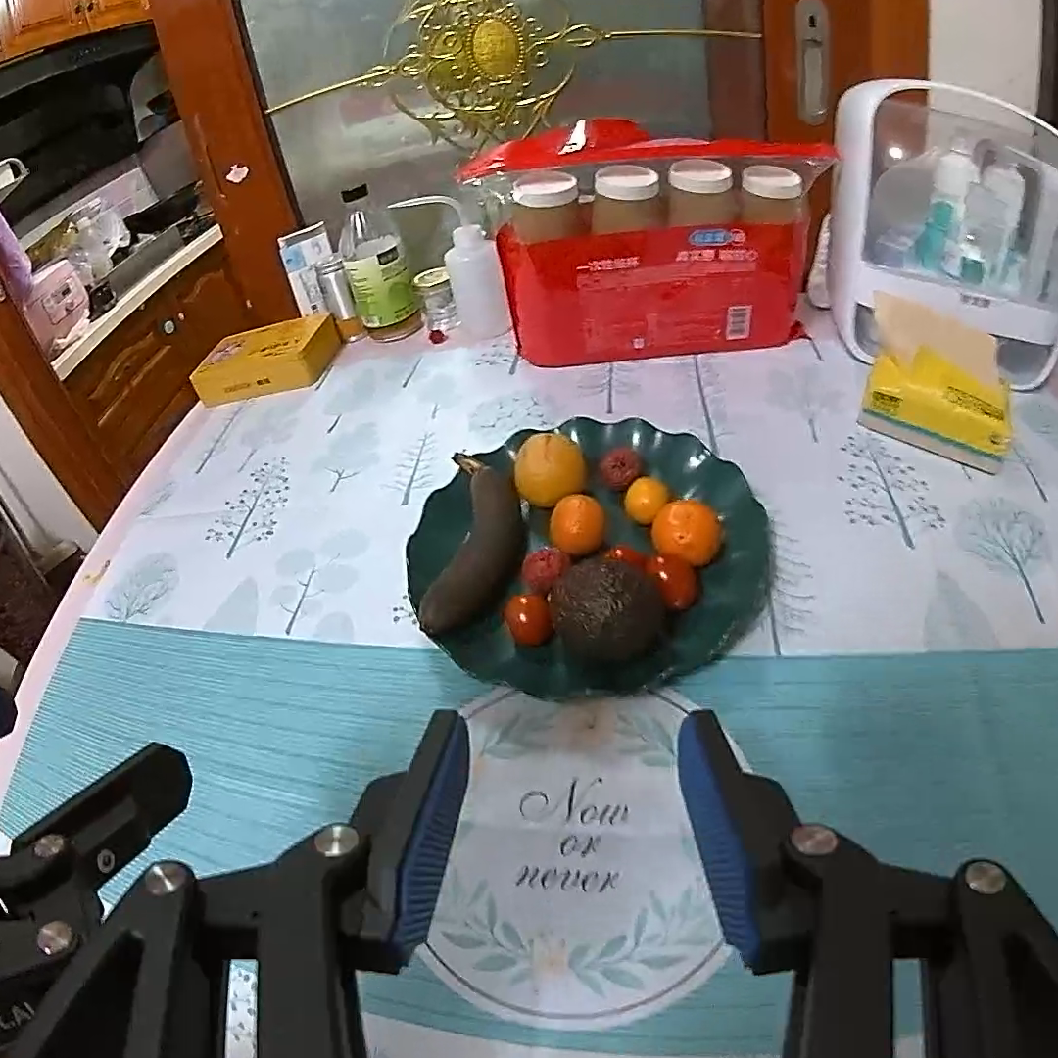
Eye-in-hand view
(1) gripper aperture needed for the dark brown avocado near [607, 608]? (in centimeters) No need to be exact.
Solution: 6 cm wide.
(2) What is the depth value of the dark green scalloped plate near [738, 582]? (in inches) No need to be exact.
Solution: Roughly 14 in.
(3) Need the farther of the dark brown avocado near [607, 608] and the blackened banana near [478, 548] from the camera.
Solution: Probably the blackened banana.
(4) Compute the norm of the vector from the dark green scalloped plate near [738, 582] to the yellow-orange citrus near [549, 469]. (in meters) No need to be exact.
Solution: Best guess: 0.15 m.
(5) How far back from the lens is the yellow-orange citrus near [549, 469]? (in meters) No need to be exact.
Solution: That's 0.41 m.
